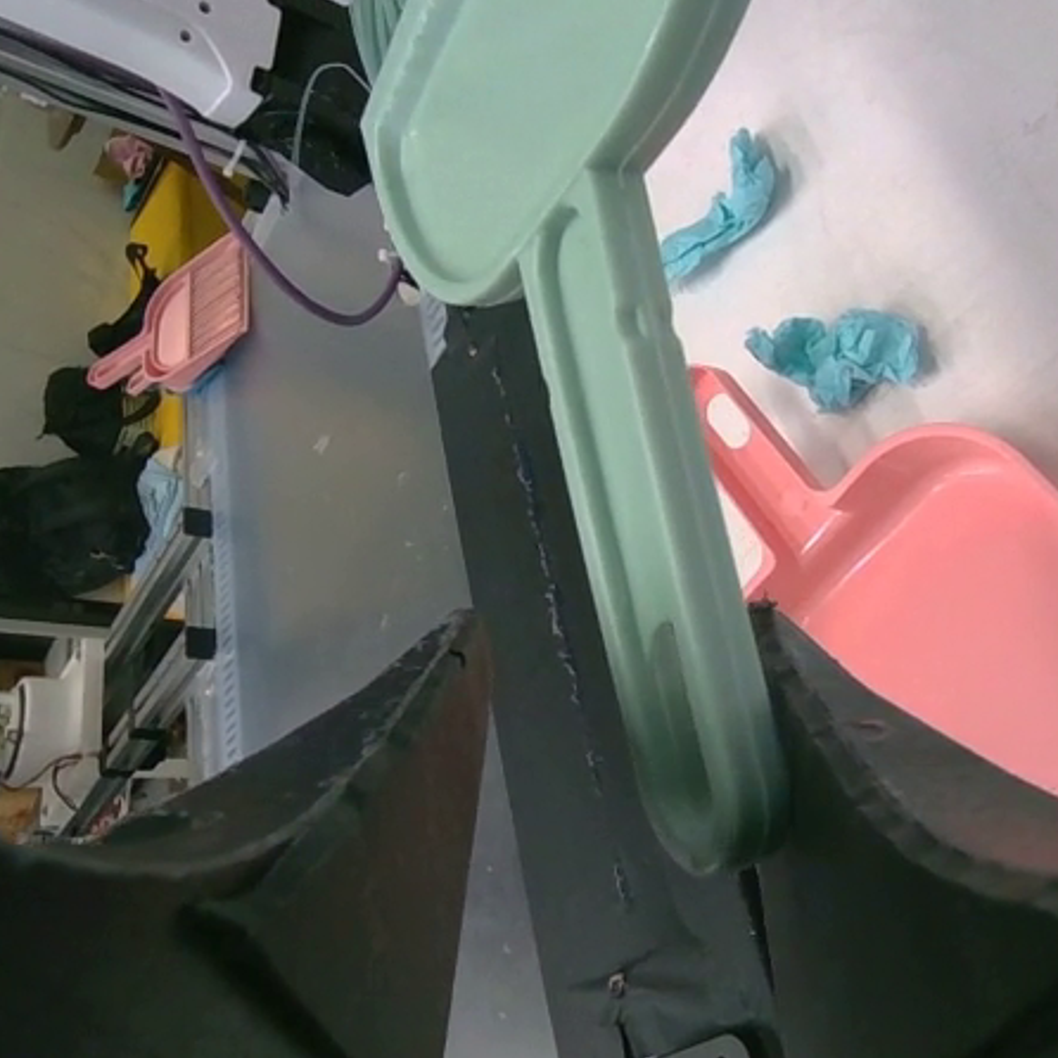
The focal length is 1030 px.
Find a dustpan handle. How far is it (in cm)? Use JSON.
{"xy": [622, 402], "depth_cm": 12.3}
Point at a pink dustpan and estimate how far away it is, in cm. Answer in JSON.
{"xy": [935, 563], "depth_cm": 33.4}
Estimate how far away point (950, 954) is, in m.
0.054
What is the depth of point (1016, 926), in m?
0.046
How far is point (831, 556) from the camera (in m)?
0.354
